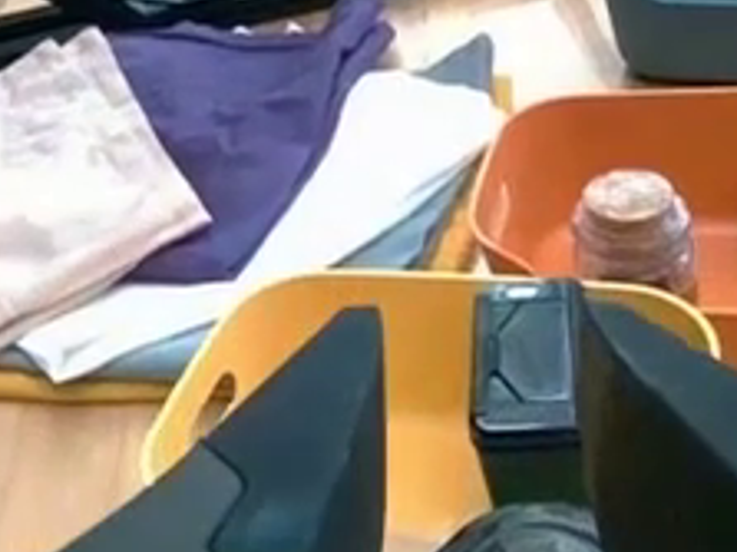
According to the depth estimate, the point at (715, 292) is 39.8 cm from the camera.
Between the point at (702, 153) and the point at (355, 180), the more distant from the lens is the point at (355, 180).
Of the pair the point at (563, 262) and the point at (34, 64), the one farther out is the point at (34, 64).
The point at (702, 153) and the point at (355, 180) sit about 15.1 cm from each other.
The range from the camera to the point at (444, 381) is 36.5 cm.
